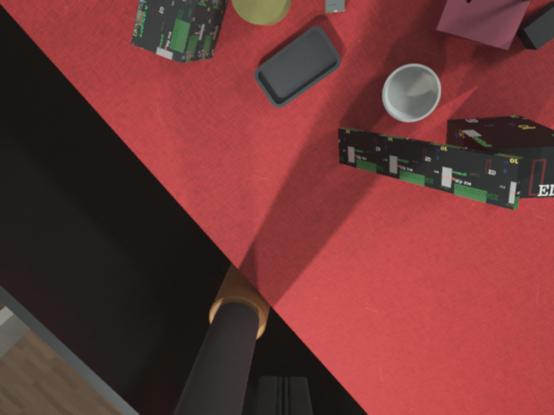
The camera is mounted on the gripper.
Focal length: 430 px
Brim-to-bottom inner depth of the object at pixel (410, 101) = 0.019 m
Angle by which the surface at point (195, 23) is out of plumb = 0°
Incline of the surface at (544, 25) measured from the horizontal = 0°
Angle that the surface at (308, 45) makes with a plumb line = 90°
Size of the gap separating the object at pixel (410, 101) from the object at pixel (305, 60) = 0.057 m
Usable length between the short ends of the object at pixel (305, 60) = 0.091 m
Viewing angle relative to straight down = 23°
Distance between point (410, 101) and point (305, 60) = 0.139 m
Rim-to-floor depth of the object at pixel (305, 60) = 0.008 m
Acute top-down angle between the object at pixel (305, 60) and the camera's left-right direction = 35°
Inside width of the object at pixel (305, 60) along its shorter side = 0.048 m
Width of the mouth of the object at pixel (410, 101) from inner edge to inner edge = 0.061 m
